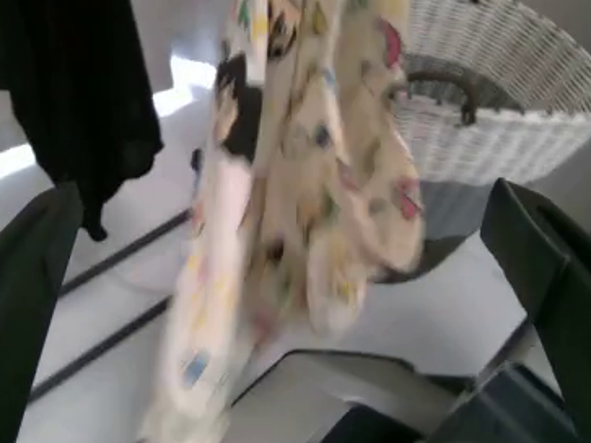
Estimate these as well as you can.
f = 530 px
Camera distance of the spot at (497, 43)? 0.900 meters
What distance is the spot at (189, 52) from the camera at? 1.166 meters
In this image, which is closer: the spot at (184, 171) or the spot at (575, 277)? the spot at (575, 277)
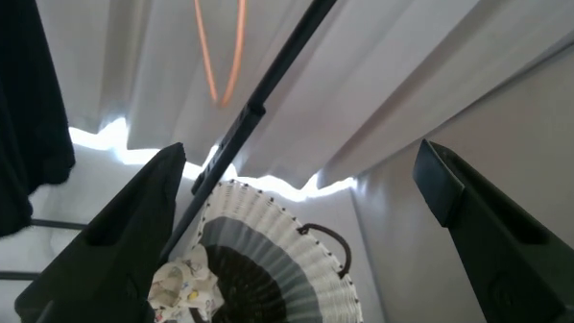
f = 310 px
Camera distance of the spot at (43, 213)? 0.825 meters
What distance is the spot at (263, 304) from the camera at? 0.935 meters
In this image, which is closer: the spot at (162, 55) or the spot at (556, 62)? the spot at (162, 55)
